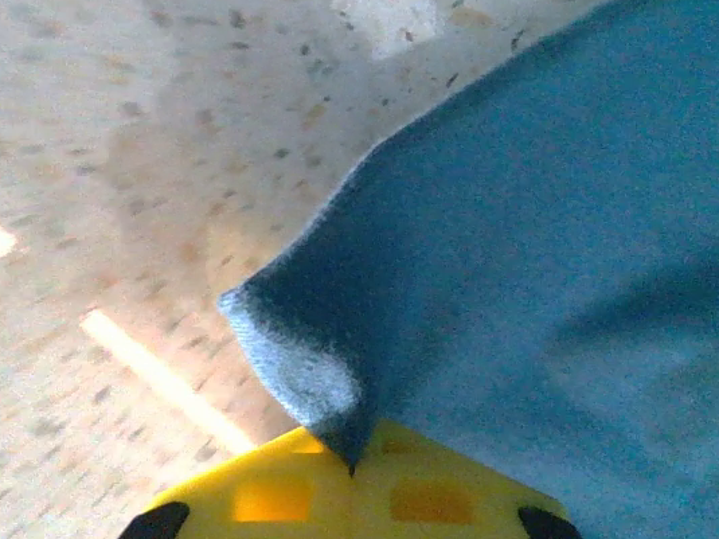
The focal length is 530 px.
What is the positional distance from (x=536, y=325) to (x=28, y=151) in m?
0.111

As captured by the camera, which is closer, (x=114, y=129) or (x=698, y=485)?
(x=114, y=129)

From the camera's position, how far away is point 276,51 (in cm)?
9.0

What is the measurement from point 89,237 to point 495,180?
81mm

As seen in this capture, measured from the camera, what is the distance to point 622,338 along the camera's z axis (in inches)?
5.16

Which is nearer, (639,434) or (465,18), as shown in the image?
(465,18)

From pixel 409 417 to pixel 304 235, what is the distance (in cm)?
5.3

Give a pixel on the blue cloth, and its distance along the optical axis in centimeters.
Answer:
[561,272], 12.0 centimeters

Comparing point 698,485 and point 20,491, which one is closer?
point 20,491

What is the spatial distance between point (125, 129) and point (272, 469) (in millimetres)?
63

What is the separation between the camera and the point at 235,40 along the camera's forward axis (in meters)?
0.088

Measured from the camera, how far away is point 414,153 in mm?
102

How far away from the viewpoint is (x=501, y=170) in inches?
4.22

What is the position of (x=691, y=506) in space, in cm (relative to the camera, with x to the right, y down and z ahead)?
(10.2, 7.2, 16.3)

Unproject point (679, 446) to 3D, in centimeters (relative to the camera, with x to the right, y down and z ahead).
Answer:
(9.1, 5.0, 15.1)

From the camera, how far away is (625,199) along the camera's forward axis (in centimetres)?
11.7

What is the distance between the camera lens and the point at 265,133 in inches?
3.78

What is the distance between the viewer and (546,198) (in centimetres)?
11.2
